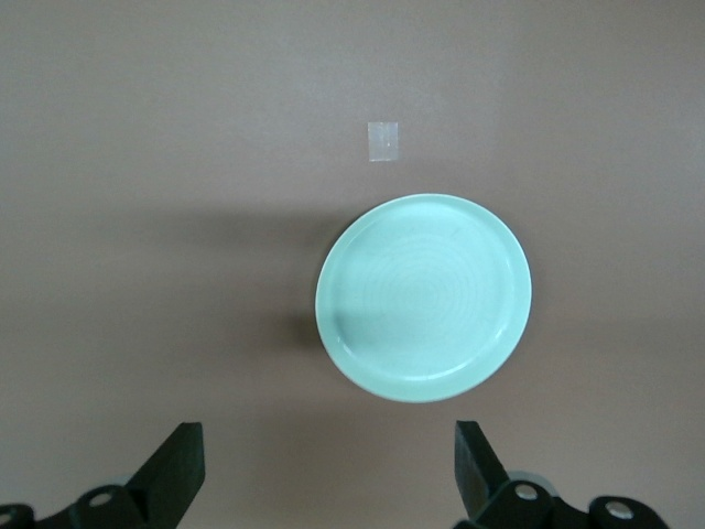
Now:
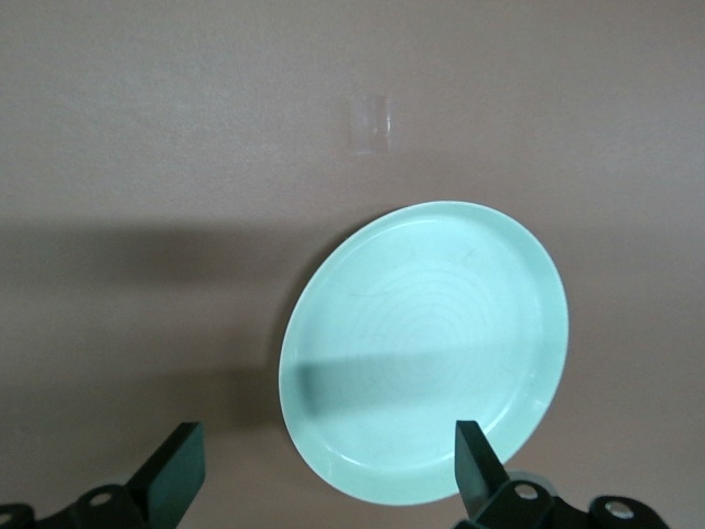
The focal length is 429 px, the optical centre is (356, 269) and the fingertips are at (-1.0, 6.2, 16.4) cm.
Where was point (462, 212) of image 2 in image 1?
[448, 201]
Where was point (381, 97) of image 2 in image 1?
[393, 122]
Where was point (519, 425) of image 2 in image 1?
[493, 359]
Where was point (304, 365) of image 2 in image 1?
[333, 301]
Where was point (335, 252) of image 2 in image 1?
[353, 225]
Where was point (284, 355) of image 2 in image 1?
[319, 293]
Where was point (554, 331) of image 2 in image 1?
[521, 292]
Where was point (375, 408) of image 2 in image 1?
[384, 334]
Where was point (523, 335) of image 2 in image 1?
[497, 293]
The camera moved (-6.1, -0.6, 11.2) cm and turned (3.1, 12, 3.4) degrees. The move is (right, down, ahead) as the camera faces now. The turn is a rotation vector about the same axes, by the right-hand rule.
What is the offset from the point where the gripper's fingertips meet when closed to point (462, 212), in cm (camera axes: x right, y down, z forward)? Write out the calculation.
In image 1: (448, 201)
Lens distortion: small
Without the rotation = (448, 201) rotated by (-3.1, -12, -3.4) degrees = (353, 223)
Disparity in x = 353 - 462 = -109 px
Pixels from centre = 353 - 356 = -3 px
Depth = (focal length × move right - pixels from centre × move ahead) / disparity = (429 × (-6.1) - (-3) × 11.2) / (-109) = (-2616.9 - (-33.6)) / (-109) = -2583.3 / (-109) = 23.7 cm
Right of the camera = (x - centre x) × depth / focal length = (462 - 356) × 23.7 / 429 = 5.9 cm
Down from the camera = (y - centre y) × depth / focal length = (212 - 269) × 23.7 / 429 = -3.1 cm
Offset = (right, down, depth) - fingertips = (5.9, -3.1, 23.7) - (-1.0, 6.2, 16.4) = (6.9, -9.3, 7.3) cm
Is that point where the fingertips would close? no
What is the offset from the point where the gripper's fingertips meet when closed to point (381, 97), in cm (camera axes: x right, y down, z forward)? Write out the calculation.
In image 1: (393, 122)
Lens distortion: small
Without the rotation = (393, 122) rotated by (-3.1, -12, -3.4) degrees = (295, 148)
Disparity in x = 295 - 381 = -86 px
Pixels from centre = 295 - 356 = -61 px
Depth = (focal length × move right - pixels from centre × move ahead) / disparity = (429 × (-6.1) - (-61) × 11.2) / (-86) = (-2616.9 - (-683.2)) / (-86) = -1933.7 / (-86) = 22.5 cm
Right of the camera = (x - centre x) × depth / focal length = (381 - 356) × 22.5 / 429 = 1.3 cm
Down from the camera = (y - centre y) × depth / focal length = (97 - 269) × 22.5 / 429 = -9.0 cm
Offset = (right, down, depth) - fingertips = (1.3, -9.0, 22.5) - (-1.0, 6.2, 16.4) = (2.3, -15.2, 6.1) cm
Is that point where the fingertips would close? no
